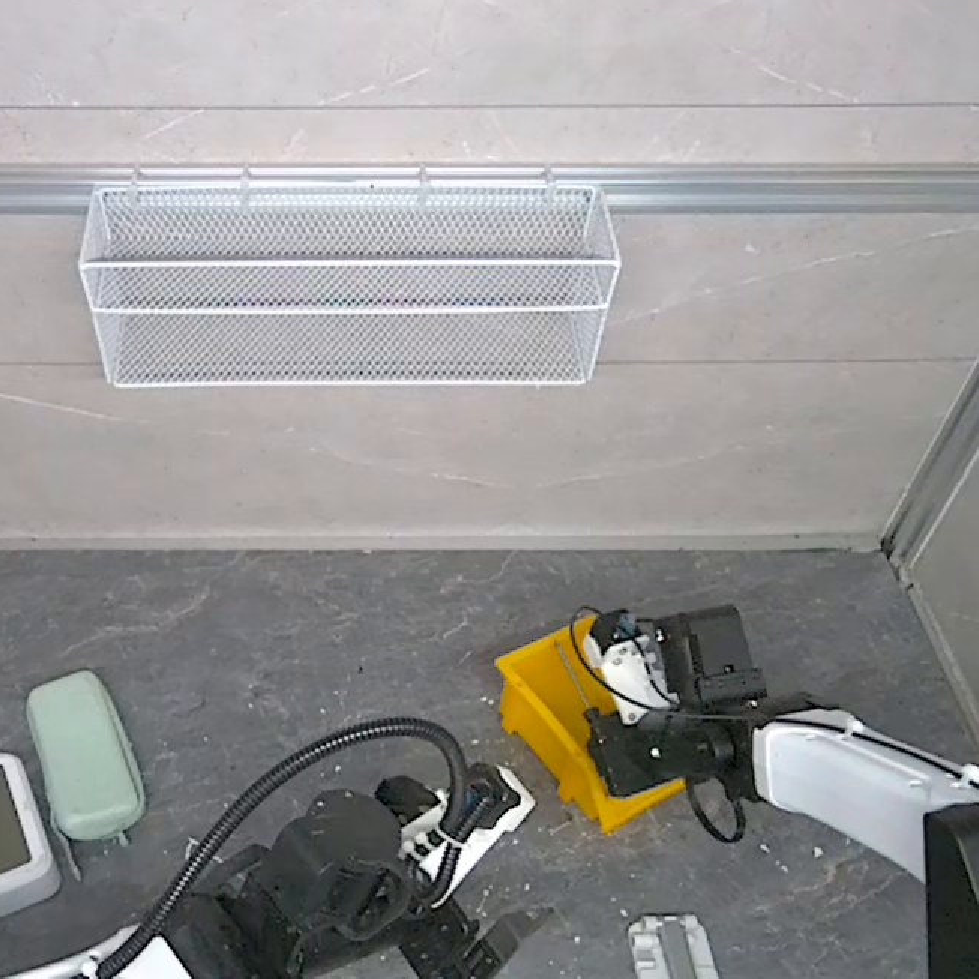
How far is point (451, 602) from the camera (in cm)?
118.7
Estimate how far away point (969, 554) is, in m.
1.180
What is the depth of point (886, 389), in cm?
112.4
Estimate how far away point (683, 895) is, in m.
0.970
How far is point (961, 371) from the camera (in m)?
1.108
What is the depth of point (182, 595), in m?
1.194
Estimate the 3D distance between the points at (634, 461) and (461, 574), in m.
0.223
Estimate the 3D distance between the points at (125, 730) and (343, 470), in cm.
37.4
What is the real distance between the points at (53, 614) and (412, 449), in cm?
42.4
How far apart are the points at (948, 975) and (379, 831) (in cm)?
29.2
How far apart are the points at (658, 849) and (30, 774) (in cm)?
58.2
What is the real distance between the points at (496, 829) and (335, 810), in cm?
11.5
